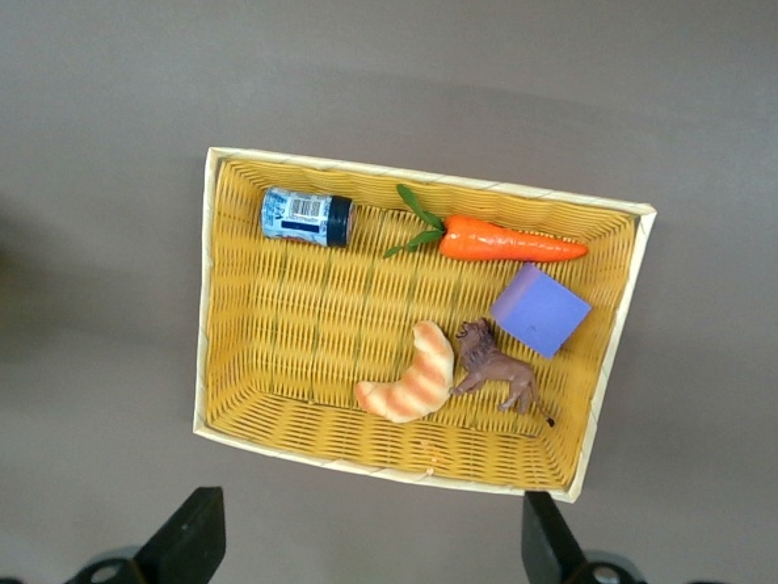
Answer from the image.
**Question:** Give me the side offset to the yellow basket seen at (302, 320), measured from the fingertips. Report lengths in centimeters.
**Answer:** 10.1 centimeters to the left

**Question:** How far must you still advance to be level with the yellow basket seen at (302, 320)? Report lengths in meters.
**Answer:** 0.374 meters

